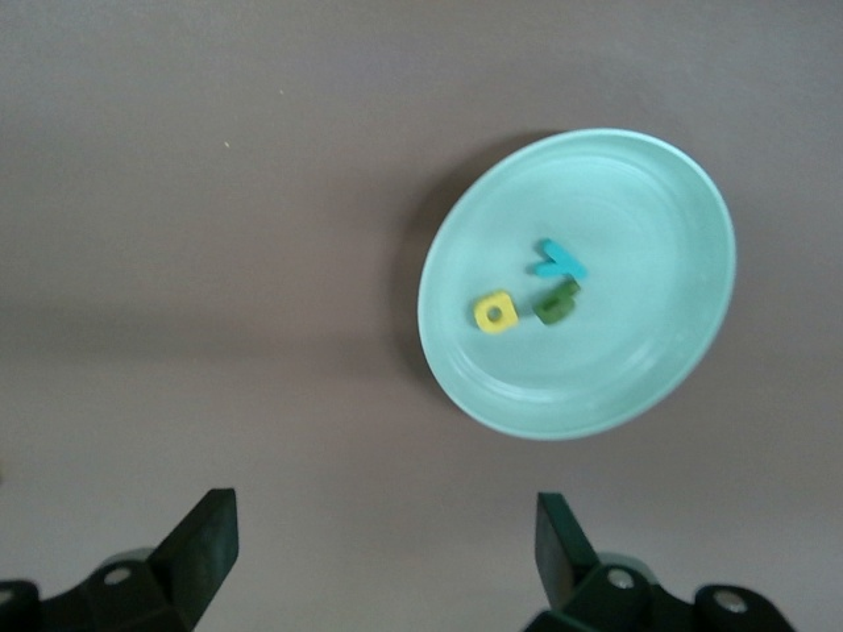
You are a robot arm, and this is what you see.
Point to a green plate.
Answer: (619, 395)
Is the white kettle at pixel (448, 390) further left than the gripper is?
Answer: not in frame
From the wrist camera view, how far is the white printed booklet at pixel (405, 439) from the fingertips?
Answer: white printed booklet not visible
